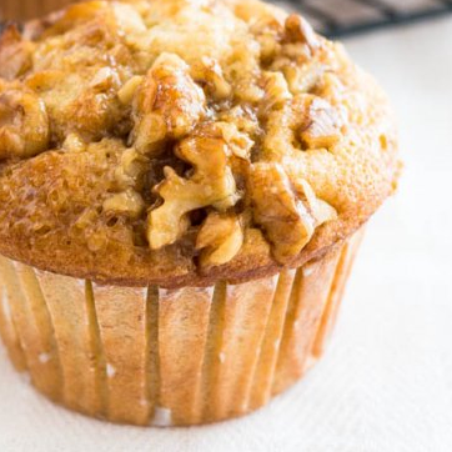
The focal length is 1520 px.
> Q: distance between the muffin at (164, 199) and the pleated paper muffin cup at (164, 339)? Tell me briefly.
Roughly 2.8 centimeters in a straight line.
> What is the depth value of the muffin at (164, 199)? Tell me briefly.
Roughly 23.4 centimeters from the viewpoint.
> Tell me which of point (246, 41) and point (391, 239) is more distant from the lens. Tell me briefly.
It would be point (391, 239).
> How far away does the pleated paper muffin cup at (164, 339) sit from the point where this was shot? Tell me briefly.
Roughly 24.9 centimeters from the viewpoint.
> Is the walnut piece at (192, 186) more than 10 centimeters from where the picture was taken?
yes
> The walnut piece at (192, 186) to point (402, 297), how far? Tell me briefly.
Somewhere around 7.0 centimeters.
